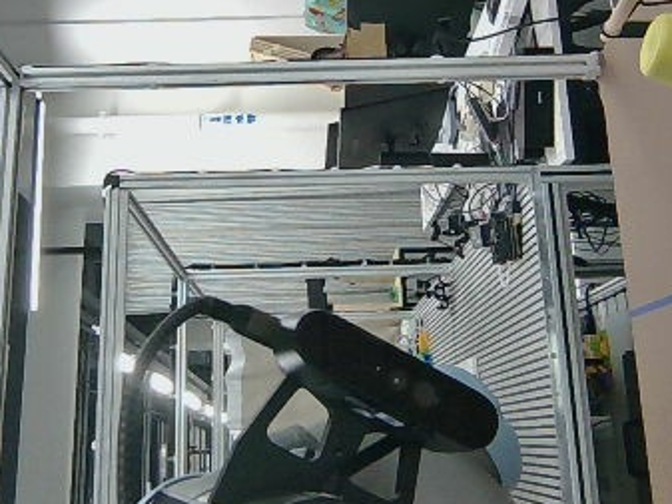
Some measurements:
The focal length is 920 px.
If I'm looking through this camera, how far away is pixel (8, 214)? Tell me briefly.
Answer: Roughly 138 cm.
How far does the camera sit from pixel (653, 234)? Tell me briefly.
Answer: Looks like 126 cm.
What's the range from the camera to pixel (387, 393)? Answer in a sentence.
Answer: Pixel (387, 393) sits about 34 cm away.
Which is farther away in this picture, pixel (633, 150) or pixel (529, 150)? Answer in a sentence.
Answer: My answer is pixel (529, 150).
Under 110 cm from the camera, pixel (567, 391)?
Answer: no
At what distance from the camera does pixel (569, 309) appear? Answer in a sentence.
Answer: I'd estimate 195 cm.
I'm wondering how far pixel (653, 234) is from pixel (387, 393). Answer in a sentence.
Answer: It's about 101 cm.
